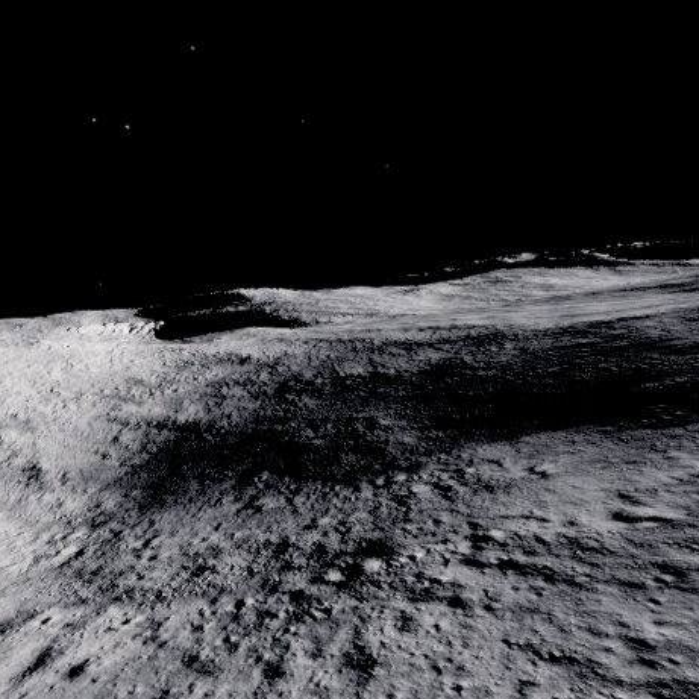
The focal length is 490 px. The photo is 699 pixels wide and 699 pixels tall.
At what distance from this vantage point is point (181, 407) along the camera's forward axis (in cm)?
6462

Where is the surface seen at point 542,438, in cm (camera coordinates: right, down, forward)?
(1191, 539, 3004)

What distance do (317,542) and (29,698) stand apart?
37.2 ft

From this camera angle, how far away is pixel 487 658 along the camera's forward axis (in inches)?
408

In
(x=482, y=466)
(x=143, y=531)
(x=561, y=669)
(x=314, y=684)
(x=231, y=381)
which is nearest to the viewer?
(x=561, y=669)

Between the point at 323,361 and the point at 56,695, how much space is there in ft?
216

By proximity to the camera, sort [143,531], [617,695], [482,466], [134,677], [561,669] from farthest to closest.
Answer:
[143,531] > [482,466] > [134,677] > [561,669] > [617,695]

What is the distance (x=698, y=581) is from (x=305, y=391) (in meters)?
54.0

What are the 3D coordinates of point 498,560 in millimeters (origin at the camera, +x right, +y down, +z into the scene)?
(4597, 6366, 15443)

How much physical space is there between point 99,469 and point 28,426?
14.8 meters

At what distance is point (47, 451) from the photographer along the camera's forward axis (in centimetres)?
5337

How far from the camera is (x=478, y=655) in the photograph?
1056 cm

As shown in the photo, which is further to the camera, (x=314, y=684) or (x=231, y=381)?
(x=231, y=381)

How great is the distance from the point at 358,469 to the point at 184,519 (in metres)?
11.8

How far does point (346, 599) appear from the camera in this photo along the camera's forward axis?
1563cm

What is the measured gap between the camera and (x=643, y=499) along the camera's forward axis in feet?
55.5

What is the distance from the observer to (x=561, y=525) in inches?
662

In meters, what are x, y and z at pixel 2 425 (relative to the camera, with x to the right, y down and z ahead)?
(-38.78, 8.14, 57.97)

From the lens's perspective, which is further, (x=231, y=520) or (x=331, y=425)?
(x=331, y=425)

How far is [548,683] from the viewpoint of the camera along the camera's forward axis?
909 centimetres

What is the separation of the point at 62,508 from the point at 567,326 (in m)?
62.9

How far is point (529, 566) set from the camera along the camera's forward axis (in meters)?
14.3

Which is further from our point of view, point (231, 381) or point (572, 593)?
point (231, 381)
